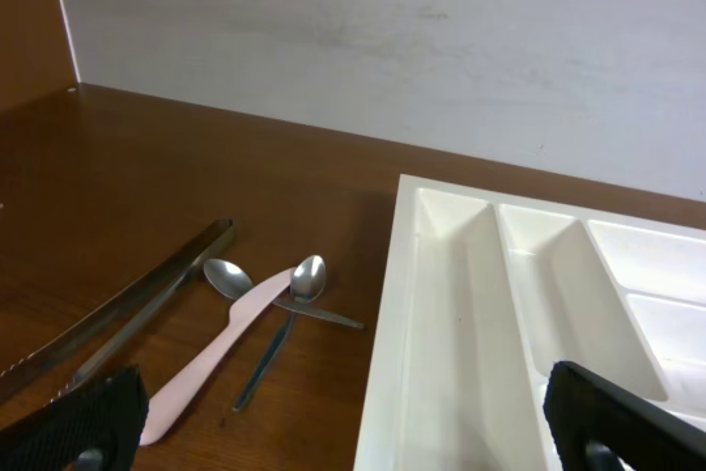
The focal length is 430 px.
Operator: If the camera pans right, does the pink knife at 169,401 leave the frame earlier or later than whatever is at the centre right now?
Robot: Earlier.
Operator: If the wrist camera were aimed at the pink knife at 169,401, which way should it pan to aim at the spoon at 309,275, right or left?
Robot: Right.
